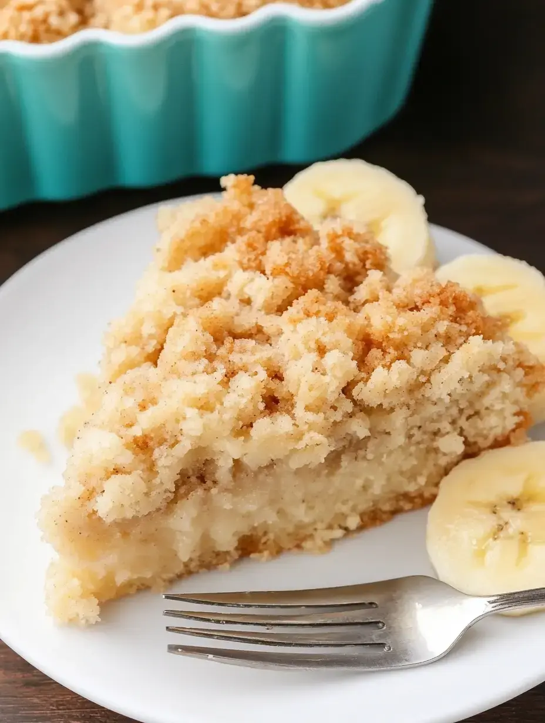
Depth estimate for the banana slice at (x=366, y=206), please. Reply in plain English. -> The camera is 11.9 inches from the banana slice at (x=366, y=206).
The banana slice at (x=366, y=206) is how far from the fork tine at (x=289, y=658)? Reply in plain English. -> Close to 4.4 inches.
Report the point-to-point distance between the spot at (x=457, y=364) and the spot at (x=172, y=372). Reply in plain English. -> 2.3 inches or so.
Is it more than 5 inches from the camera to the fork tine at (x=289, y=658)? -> Yes.
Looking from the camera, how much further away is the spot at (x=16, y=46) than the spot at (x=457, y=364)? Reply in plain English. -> About 1.6 inches further away.
